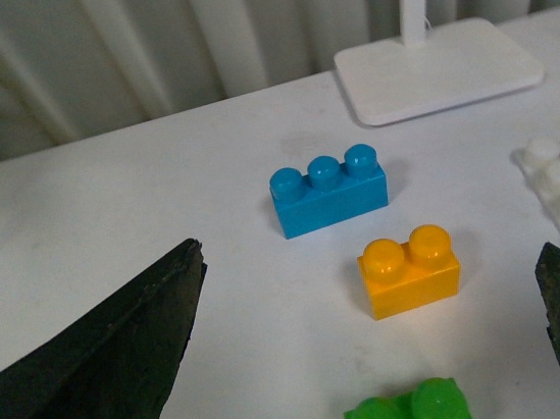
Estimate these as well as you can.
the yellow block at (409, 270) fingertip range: 17.7 cm
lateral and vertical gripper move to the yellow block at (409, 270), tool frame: 4.5 cm to the right and 11.9 cm down
